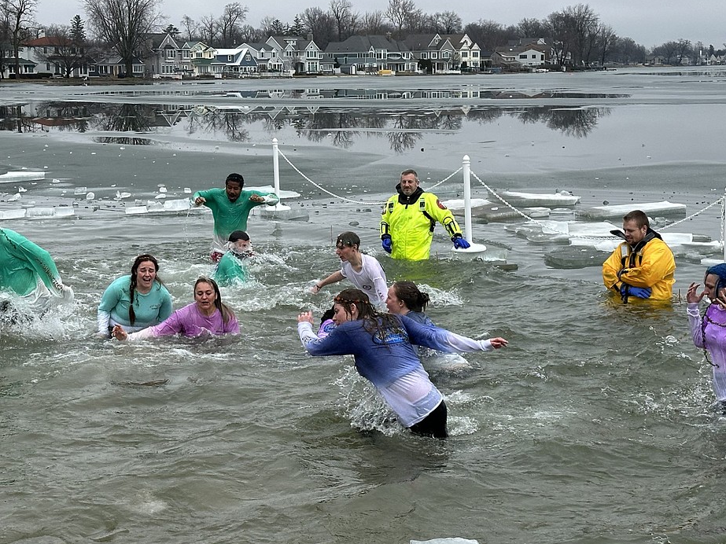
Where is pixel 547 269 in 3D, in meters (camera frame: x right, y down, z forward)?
(2.47, -0.04, 12.52)

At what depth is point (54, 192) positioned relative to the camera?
63.8ft

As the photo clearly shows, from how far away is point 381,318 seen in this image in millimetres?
6606

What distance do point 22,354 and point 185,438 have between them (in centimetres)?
282

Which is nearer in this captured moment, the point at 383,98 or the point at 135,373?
the point at 135,373

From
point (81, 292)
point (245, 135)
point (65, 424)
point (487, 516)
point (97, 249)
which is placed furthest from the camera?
point (245, 135)

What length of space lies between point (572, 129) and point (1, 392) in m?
26.3

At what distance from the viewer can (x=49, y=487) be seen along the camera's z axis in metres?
6.15

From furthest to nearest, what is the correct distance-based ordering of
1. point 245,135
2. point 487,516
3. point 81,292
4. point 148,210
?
point 245,135 > point 148,210 > point 81,292 > point 487,516

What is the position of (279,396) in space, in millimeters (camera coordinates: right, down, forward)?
(-713, 1066, 7989)

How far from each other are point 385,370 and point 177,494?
1.63 metres

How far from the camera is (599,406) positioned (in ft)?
25.0

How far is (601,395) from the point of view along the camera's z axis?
7864mm

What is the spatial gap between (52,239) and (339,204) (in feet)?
17.9

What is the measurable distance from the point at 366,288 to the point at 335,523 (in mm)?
3564

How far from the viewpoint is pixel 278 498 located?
6064 millimetres

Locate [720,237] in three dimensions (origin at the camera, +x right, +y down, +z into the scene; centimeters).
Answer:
(523, -51, 1371)

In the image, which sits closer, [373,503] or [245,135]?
[373,503]

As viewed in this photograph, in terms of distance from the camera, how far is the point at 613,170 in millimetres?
21671

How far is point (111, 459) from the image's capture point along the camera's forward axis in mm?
6634

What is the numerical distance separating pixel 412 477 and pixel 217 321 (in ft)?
10.8

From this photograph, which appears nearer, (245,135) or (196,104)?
(245,135)

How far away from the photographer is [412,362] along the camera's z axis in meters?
6.61
